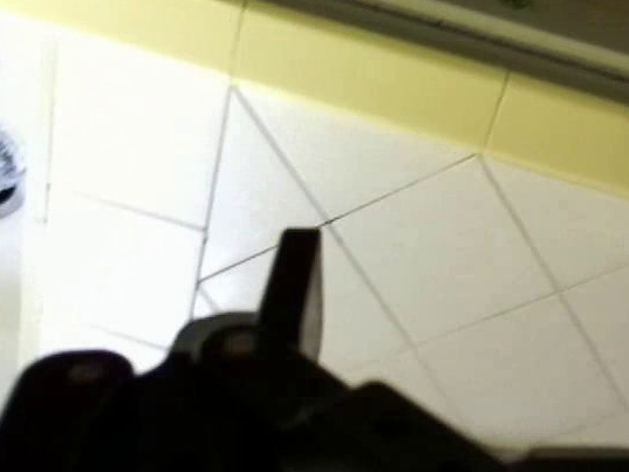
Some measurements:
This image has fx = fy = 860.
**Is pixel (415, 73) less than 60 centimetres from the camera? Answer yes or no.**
yes

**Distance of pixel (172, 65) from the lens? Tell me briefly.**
Close to 48.1 centimetres.

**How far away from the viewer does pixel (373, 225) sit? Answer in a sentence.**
That's 51.3 centimetres.

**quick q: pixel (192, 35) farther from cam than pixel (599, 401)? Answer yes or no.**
no

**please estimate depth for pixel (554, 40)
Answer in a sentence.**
It's 50.8 centimetres away.

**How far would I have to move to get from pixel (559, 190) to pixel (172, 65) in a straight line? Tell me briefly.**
Just about 22.7 centimetres.

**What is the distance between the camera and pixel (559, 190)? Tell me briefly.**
Close to 47.3 centimetres.

